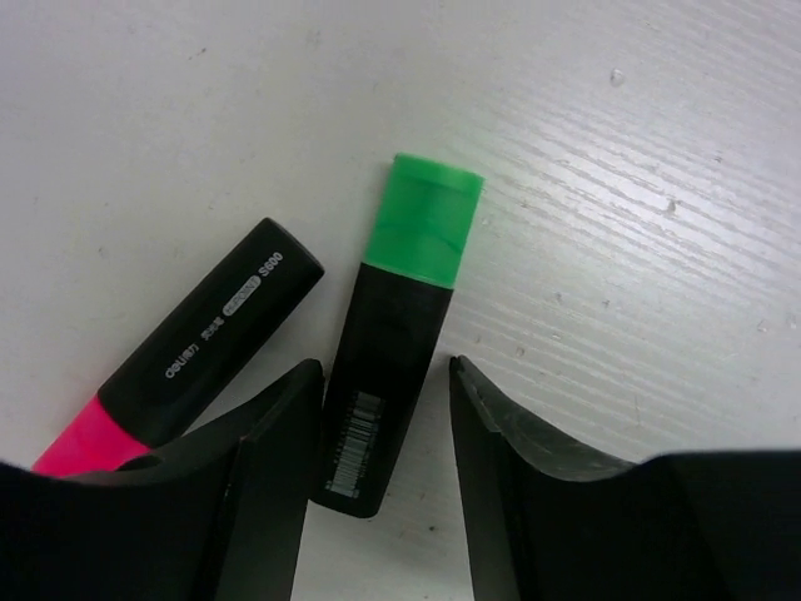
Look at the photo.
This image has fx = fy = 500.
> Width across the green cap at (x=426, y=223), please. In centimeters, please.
2.5 centimeters.
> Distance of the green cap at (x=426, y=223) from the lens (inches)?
5.3 inches.
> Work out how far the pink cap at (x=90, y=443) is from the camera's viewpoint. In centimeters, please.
14.1 centimeters.
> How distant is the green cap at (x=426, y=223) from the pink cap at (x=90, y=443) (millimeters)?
115 millimeters.
